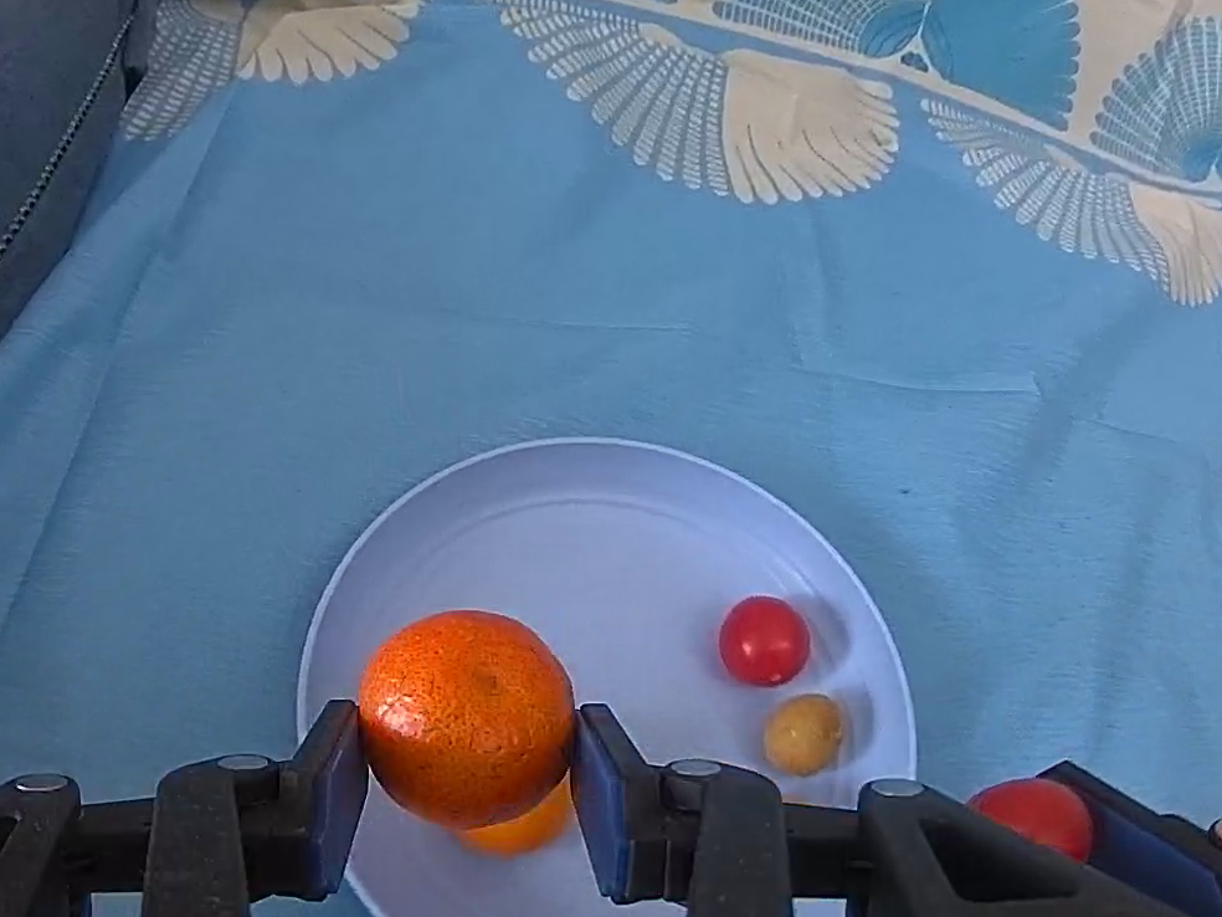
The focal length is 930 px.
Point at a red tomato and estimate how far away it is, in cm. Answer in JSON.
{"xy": [764, 638], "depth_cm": 28.0}
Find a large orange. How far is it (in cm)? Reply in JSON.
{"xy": [468, 705], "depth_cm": 13.0}
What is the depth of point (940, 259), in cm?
42.8
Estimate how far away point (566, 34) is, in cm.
45.0
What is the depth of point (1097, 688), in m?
0.301
